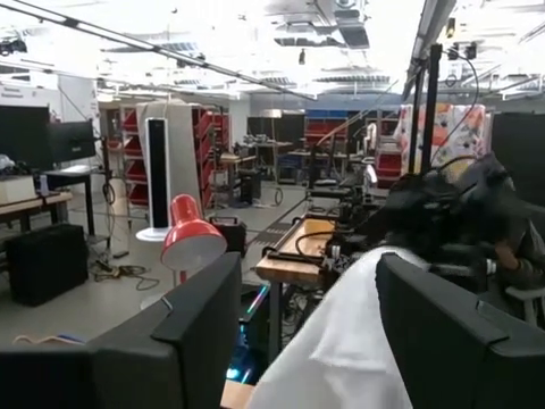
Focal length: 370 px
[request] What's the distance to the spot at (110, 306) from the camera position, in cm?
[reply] 327.2cm
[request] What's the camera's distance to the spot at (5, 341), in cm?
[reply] 274.4cm
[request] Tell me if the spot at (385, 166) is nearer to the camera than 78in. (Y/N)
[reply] N
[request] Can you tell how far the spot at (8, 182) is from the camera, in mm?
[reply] 3287mm
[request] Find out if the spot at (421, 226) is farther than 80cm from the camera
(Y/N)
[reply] N
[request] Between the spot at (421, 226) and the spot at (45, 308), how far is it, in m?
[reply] 3.630m
